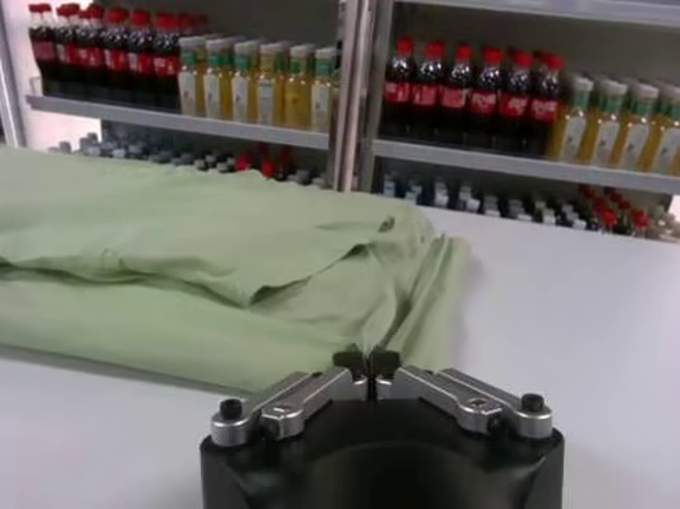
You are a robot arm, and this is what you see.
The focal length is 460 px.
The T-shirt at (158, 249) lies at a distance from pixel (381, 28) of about 920 mm.
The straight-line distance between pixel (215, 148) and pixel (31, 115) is 1112 mm.
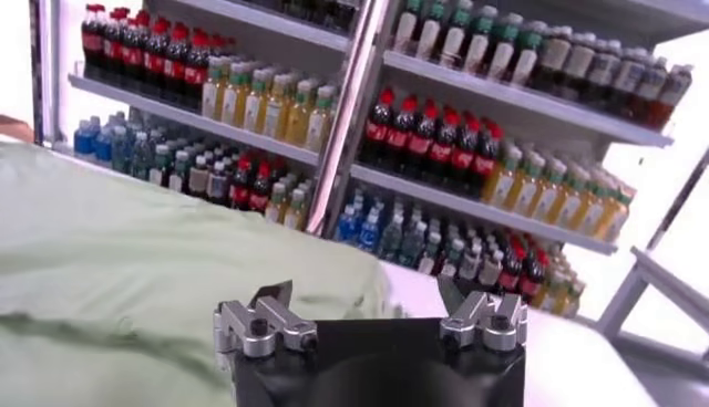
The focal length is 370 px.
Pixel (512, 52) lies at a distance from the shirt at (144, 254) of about 1062 mm.
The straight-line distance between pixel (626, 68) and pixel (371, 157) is 762 mm.
